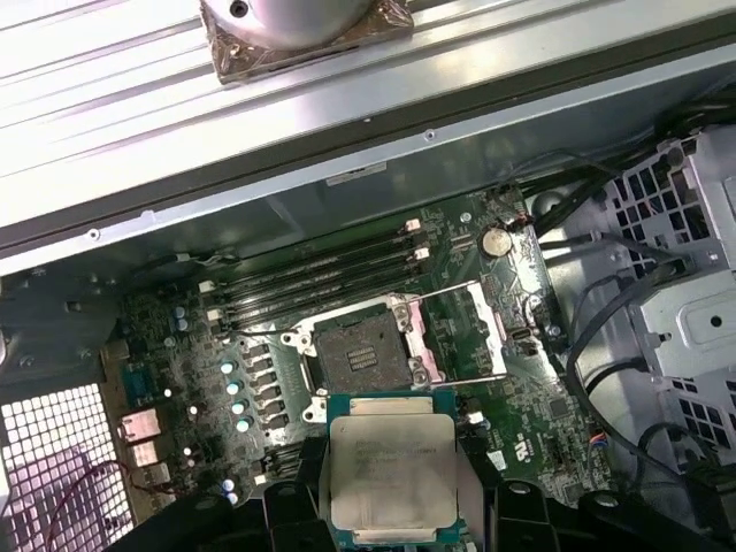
> Out of point column 688, row 281 and point column 347, row 137, which is closer in?
point column 347, row 137
> Out of point column 643, row 383 and point column 137, row 250, which is closer in?
point column 137, row 250
> Out of point column 301, row 192 and point column 462, row 329, which is closer in?
point column 301, row 192
> Out of the cpu cover seen at column 493, row 336 and point column 603, row 122, which is closer in?
point column 603, row 122
> what's the real distance point column 643, row 383 to the cpu cover seen at column 493, row 336
approx. 11.8 centimeters
> Say how far point column 688, row 281 is from point column 137, row 250.
approx. 29.4 centimeters
